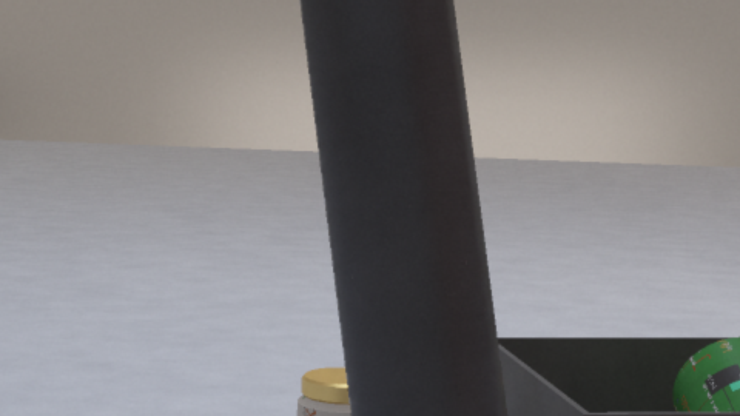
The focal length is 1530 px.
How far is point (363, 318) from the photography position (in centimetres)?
54.5

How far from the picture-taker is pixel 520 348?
1193mm

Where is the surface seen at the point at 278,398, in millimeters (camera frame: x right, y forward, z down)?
(-90, 1503, 187)

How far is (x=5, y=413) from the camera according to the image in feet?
4.600

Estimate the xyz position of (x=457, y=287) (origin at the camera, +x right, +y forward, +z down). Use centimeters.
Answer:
(3.1, 54.2, 2.8)

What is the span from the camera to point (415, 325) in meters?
0.537

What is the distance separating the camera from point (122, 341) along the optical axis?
178.1 centimetres

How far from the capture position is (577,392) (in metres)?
1.204

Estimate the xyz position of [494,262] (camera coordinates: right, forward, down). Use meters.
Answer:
(0.209, 2.595, 0.092)

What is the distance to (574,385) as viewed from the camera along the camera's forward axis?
3.946 feet

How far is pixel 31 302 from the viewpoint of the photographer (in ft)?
6.695

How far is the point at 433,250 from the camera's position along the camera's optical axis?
0.540 m
